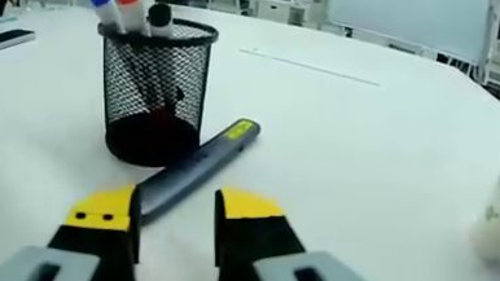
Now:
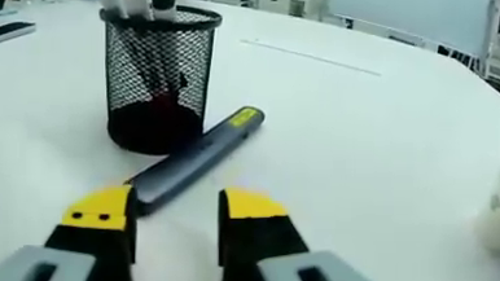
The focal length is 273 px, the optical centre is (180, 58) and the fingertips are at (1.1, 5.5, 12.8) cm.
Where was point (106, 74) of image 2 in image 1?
[104, 87]
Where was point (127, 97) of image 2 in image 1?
[124, 110]
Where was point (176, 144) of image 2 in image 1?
[173, 157]
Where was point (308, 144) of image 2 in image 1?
[304, 155]
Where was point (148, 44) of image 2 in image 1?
[145, 60]
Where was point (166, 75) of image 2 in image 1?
[163, 90]
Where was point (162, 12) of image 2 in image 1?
[159, 28]
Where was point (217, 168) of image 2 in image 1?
[212, 181]
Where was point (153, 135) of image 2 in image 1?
[150, 147]
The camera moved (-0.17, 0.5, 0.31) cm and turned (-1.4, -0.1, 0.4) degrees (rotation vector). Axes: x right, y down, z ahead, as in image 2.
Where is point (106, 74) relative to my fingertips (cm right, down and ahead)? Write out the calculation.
Match in image 1: (104, 87)
Lens distortion: small
Corrected for the turn = (104, 87) rotated by (1.4, 0.1, -0.4) degrees = (105, 81)
Disparity in y = 81 − 74 = 7 px, too small to triangulate
Depth ≈ 19.4 cm
Right of the camera ≈ -5.4 cm
Down from the camera ≈ 1.2 cm
From the fingertips = (right, down, depth) − fingertips = (-5.4, 1.2, 19.4) − (1.1, 5.5, 12.8) = (-6.5, -4.3, 6.6) cm
If I closed now, would that point be between the fingertips? no
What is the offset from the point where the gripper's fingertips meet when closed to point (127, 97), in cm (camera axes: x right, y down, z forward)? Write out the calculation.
Match in image 1: (124, 110)
Lens distortion: small
Corrected for the turn = (124, 110) rotated by (1.4, 0.1, -0.4) degrees = (125, 103)
Disparity in y = 103 − 97 = 6 px, too small to triangulate
Depth ≈ 18.1 cm
Right of the camera = (x − centre x) × depth ÷ focal length = (127 − 180) × 18.1 ÷ 273 = -3.5 cm
Down from the camera = (y − centre y) × depth ÷ focal length = (97 − 58) × 18.1 ÷ 273 = 2.6 cm
From the fingertips = (right, down, depth) − fingertips = (-3.5, 2.6, 18.1) − (1.1, 5.5, 12.8) = (-4.6, -2.9, 5.3) cm
If I closed now, would that point be between the fingertips? no
